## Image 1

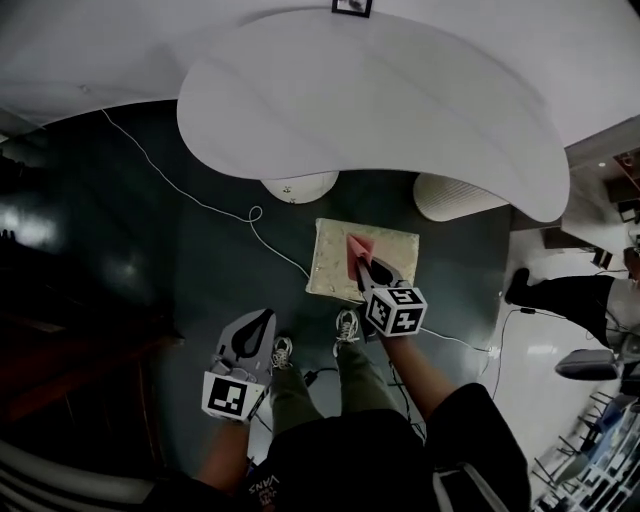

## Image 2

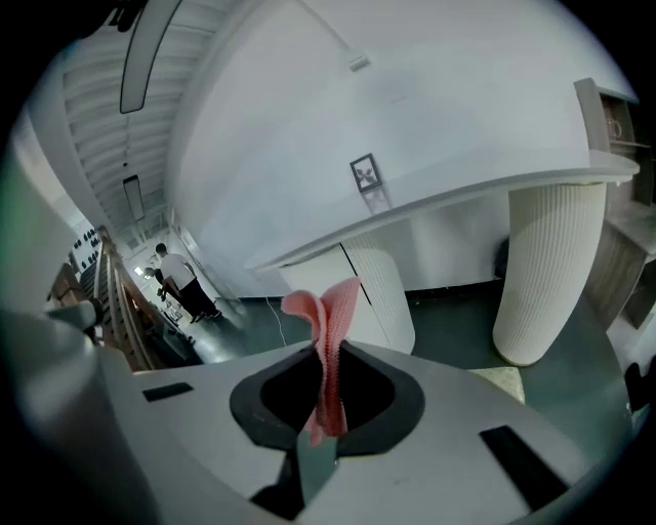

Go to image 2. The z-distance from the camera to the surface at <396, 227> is 73 cm.
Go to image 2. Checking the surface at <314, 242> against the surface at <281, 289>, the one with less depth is the surface at <314, 242>.
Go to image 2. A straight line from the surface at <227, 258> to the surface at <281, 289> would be 93 cm long.
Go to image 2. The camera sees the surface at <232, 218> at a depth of 131 cm.
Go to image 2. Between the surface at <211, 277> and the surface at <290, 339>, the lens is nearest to the surface at <290, 339>.
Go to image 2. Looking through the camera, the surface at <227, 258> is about 181 cm away.
